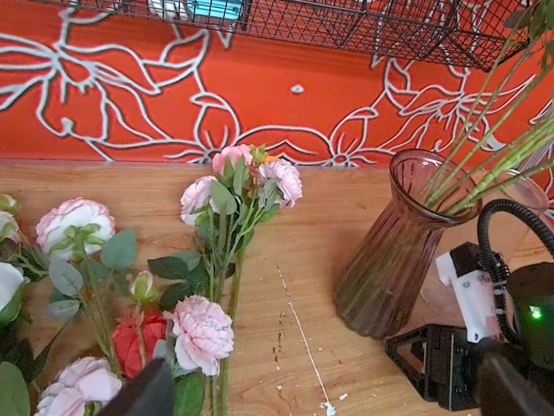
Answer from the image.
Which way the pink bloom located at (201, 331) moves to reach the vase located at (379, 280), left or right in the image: right.
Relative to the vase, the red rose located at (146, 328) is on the left in the image.
